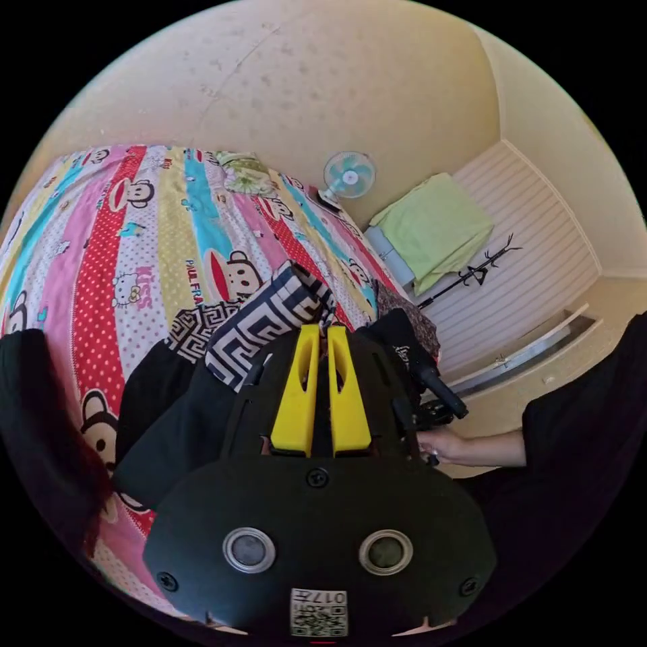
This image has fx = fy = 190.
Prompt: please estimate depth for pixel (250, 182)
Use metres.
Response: It's 0.668 metres away.

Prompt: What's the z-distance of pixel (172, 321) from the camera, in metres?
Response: 0.289 metres or so.

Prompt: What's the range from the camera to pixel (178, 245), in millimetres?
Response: Roughly 357 millimetres.

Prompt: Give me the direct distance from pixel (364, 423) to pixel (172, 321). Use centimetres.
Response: Close to 37.7 centimetres.

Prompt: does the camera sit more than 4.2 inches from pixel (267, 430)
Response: Nope

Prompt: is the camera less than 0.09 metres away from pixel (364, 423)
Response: Yep

